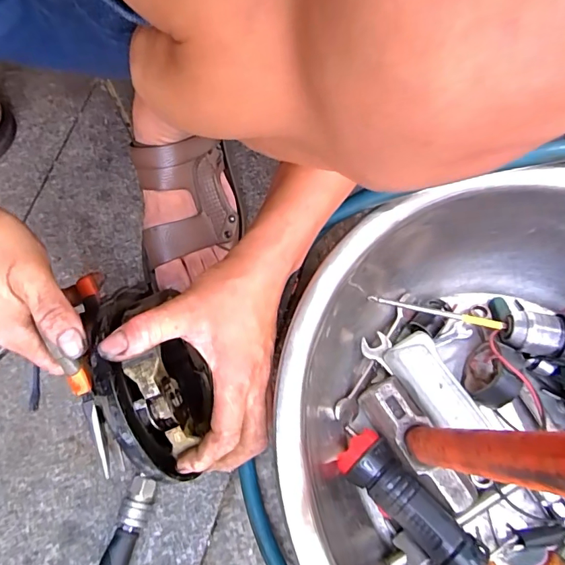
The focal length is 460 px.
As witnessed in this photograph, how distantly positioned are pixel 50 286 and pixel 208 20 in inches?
8.96

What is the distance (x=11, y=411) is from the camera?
428 mm

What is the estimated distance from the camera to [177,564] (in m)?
0.39

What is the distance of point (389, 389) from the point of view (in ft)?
1.34

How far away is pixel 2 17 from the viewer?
304 millimetres

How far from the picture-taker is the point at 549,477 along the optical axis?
0.696ft

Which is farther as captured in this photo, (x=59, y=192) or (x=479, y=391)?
(x=59, y=192)

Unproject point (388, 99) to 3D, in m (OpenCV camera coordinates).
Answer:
(0.023, -0.040, 0.100)

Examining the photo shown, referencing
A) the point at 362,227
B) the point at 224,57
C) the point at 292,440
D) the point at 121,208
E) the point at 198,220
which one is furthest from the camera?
the point at 121,208

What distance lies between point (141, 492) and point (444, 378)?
28.9 centimetres

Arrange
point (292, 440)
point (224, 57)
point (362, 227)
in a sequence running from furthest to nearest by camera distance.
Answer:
point (362, 227), point (292, 440), point (224, 57)

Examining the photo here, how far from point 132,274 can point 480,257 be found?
14.18 inches

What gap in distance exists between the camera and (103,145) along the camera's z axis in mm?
509

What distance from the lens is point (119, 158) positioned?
50.5cm

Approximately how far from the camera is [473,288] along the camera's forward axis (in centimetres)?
49.0

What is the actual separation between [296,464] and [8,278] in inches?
8.64

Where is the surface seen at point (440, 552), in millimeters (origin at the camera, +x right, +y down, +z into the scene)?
(122, 209, 362)

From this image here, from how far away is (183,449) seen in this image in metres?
0.31

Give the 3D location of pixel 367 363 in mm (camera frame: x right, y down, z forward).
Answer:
(84, 80, 458)

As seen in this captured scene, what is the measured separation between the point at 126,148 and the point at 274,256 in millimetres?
289

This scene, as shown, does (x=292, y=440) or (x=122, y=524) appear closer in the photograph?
(x=292, y=440)

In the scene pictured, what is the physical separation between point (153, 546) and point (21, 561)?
114 millimetres
